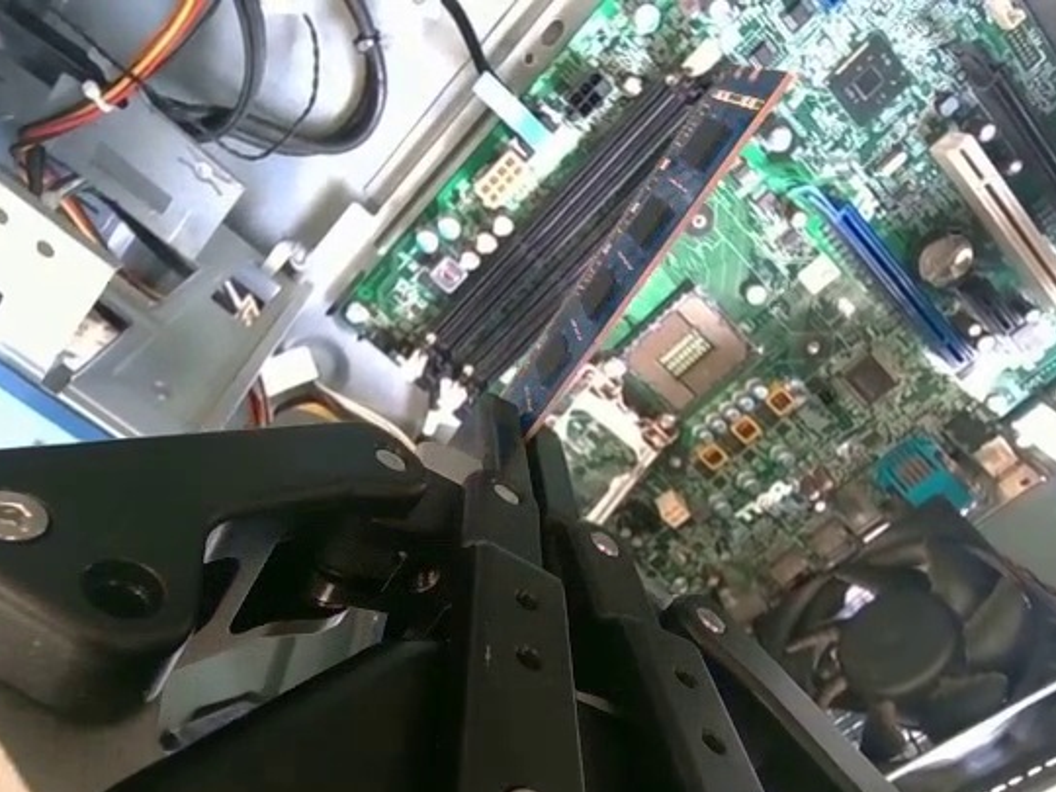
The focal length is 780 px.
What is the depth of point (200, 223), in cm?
25.5
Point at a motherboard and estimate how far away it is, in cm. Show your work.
Pixel: (820, 362)
Edges: (561, 54), (1039, 473)
Apparent size = √((1039 − 561)² + (473 − 54)²) = 636 px
Actual size ≈ 25.1 cm
Depth = focal length × actual size / apparent size = 780 × 25.1 / 636 = 30.8 cm
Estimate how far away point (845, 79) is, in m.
0.27
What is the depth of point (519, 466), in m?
0.14
